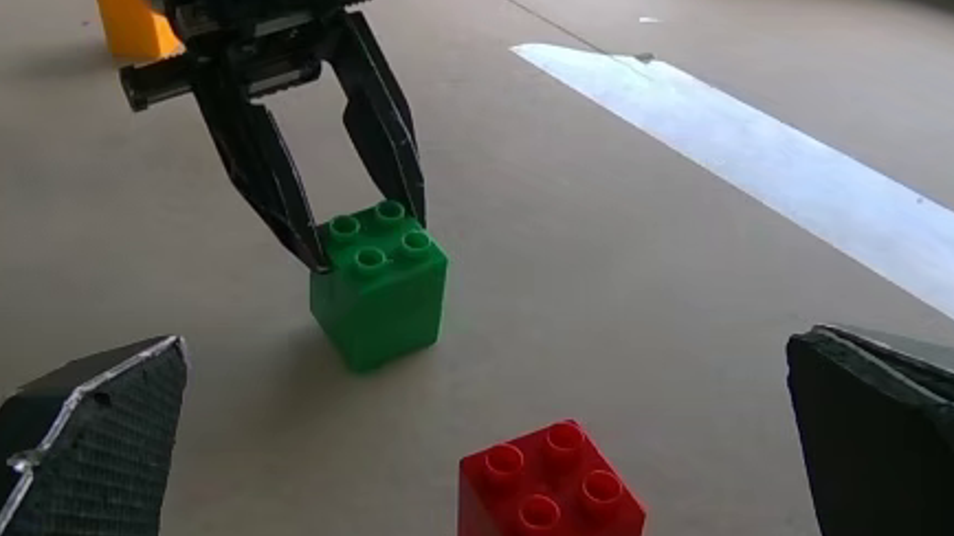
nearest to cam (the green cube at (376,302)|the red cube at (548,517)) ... The red cube
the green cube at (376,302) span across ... 4.6 centimeters
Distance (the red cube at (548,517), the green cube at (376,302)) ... 9.0 centimeters
